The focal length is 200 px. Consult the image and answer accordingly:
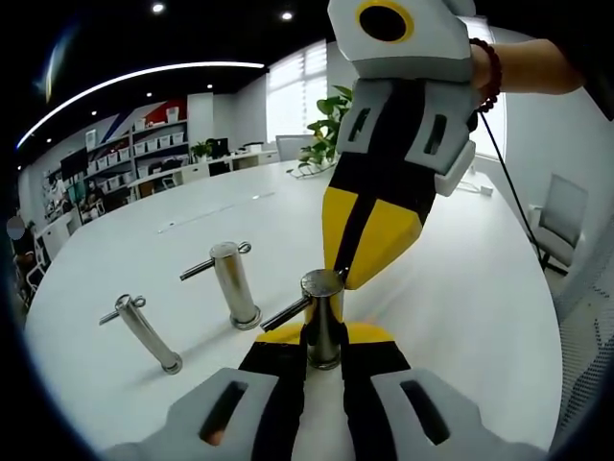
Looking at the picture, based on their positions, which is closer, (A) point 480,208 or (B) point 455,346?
(B) point 455,346

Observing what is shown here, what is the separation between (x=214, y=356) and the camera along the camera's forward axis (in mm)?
108

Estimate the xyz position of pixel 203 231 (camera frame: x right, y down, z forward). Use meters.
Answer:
(-0.188, -0.002, 0.293)

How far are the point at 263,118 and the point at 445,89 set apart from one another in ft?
15.630

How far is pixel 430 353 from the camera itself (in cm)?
10.6

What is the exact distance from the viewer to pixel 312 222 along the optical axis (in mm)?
314

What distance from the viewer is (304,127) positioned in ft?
10.511

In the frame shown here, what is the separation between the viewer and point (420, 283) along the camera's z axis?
0.574 ft

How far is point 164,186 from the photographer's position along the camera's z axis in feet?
10.539

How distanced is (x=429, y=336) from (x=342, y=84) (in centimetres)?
308.3

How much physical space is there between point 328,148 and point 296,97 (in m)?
3.294

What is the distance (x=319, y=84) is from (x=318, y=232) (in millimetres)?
3392

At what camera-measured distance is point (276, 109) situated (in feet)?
11.615

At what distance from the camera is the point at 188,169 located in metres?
2.253

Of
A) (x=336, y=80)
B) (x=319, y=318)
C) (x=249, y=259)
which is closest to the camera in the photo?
(x=319, y=318)

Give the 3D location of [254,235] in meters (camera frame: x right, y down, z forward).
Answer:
(-0.091, 0.004, 0.275)

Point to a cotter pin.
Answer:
(282,314)

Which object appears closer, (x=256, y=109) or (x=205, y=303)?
(x=205, y=303)
